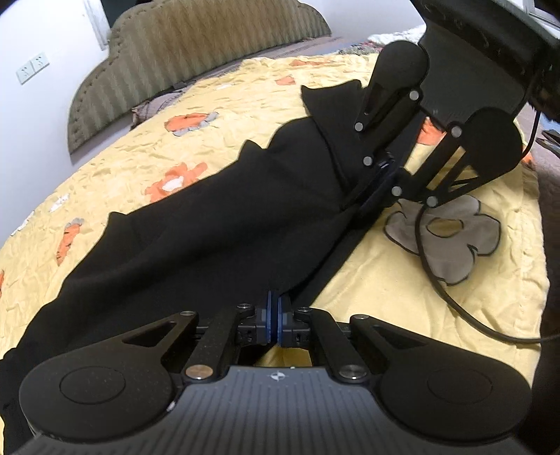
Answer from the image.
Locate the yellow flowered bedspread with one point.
(368, 298)
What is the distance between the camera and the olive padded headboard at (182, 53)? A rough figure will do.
1.07 metres
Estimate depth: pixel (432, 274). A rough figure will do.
0.15 metres
